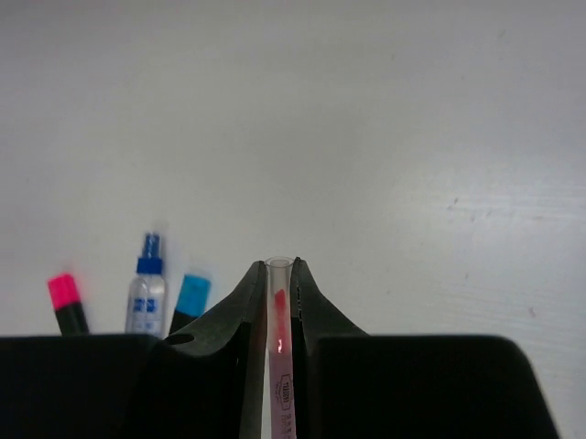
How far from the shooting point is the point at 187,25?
0.380 metres

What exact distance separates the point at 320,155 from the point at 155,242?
17.3 cm

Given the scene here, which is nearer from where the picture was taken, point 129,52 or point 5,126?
point 129,52

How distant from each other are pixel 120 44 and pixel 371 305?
387 millimetres

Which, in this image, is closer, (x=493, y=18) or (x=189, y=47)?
(x=493, y=18)

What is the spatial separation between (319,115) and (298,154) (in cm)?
3.9

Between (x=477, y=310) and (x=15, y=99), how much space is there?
0.552 metres

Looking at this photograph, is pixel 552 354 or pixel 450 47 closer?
pixel 552 354

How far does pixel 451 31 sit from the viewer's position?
300 millimetres

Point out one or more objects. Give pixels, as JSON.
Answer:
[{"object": "salmon pencil", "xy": [279, 366]}]

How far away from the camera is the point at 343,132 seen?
31.4cm

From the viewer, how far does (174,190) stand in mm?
354

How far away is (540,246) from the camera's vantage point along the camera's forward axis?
26.0 centimetres

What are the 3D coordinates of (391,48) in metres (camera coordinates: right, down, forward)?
(0.084, -0.151, 0.313)

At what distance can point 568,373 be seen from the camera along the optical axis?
24.6 cm

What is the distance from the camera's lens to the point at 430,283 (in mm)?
278

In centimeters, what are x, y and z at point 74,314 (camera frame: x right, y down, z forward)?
(-22.0, 9.2, 35.8)

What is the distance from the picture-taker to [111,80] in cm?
39.8
